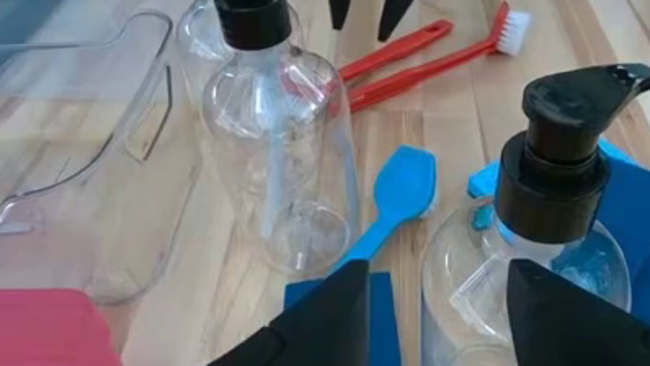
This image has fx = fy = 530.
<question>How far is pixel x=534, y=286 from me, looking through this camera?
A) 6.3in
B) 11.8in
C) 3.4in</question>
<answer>C)</answer>
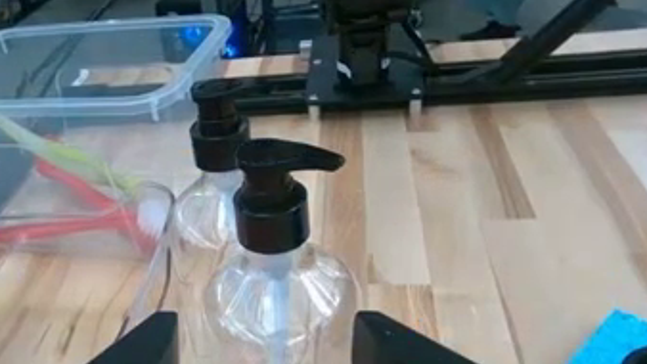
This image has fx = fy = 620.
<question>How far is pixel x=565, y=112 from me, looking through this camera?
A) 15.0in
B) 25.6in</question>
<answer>B)</answer>
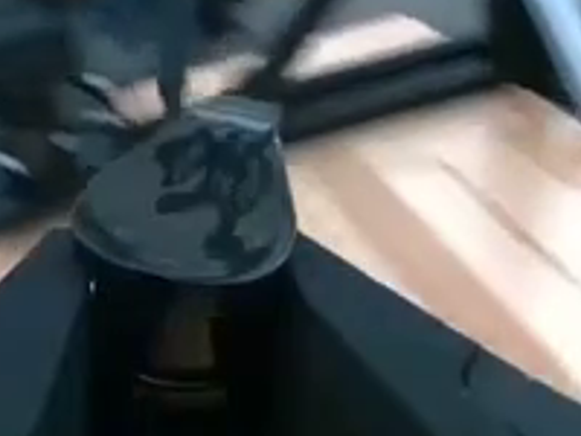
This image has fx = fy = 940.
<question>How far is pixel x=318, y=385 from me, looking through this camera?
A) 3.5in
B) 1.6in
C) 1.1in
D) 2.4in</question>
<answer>A)</answer>
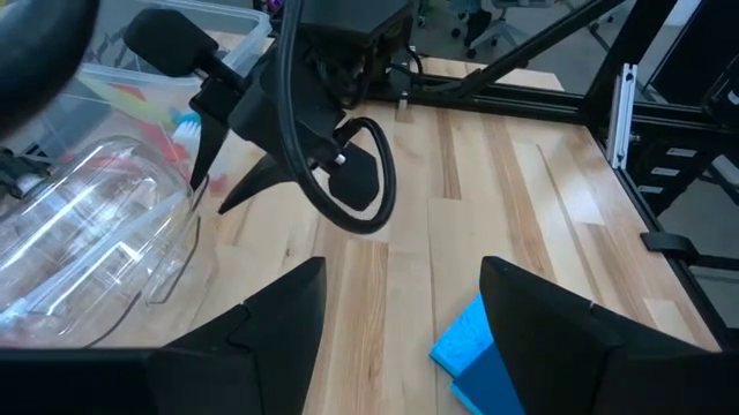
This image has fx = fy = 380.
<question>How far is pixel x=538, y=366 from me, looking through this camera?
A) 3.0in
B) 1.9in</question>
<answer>A)</answer>
